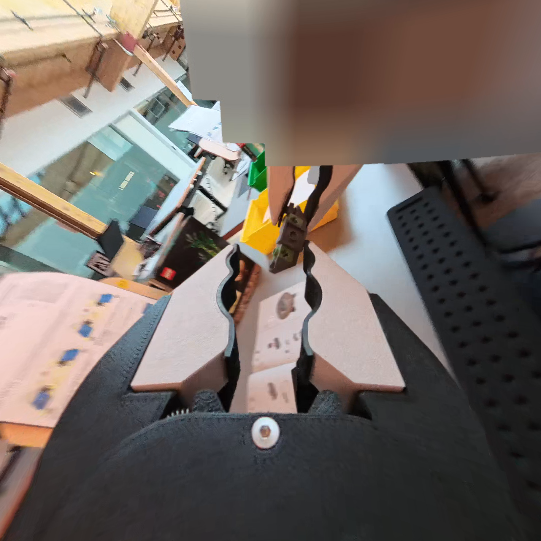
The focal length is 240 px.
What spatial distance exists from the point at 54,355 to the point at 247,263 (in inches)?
18.41

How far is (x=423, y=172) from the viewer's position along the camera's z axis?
0.693 metres

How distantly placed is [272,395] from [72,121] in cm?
659.9

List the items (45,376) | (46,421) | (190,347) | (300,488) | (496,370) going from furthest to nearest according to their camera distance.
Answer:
1. (45,376)
2. (46,421)
3. (496,370)
4. (190,347)
5. (300,488)

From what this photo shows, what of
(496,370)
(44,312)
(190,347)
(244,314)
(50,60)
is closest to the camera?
(190,347)

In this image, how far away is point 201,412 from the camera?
0.057 m

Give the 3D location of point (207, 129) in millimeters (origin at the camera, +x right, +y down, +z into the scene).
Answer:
(-373, -842, 1411)

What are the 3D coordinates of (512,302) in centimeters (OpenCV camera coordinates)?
(28.8, 3.7, 28.3)

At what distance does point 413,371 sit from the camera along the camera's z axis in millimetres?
66

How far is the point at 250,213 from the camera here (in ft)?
2.663

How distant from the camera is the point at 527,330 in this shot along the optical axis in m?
0.262

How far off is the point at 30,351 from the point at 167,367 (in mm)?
585

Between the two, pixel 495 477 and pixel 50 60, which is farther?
pixel 50 60

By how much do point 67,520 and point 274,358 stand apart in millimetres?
502

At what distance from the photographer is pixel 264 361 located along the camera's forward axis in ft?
1.753

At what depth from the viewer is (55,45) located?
3642mm

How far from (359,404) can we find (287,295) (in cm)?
54.3

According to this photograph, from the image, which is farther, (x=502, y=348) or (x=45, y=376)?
(x=45, y=376)

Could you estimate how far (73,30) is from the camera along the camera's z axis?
13.161 feet

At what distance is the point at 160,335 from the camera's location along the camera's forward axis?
78mm

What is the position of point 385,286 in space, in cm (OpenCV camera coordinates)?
(20.8, 2.8, 43.0)

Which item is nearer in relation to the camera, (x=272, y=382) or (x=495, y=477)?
(x=495, y=477)

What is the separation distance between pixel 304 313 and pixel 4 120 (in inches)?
235.26
